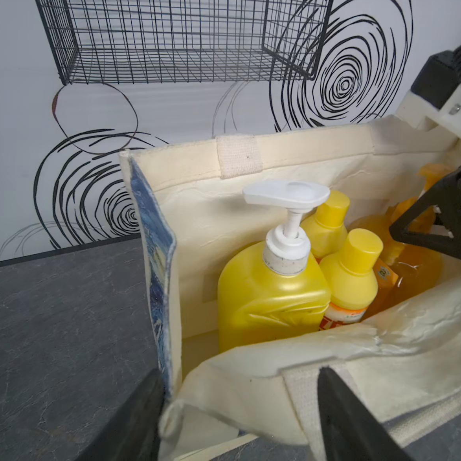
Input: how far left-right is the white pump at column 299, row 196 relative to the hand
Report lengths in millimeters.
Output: right by 38 mm
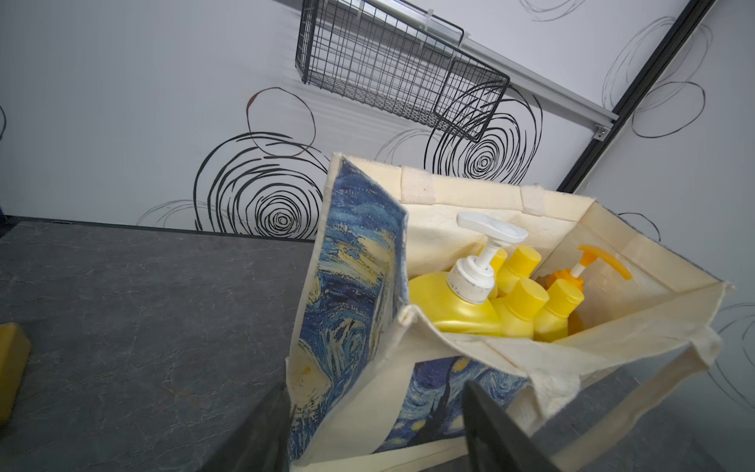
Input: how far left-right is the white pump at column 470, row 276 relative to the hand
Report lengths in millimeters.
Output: right by 78 mm
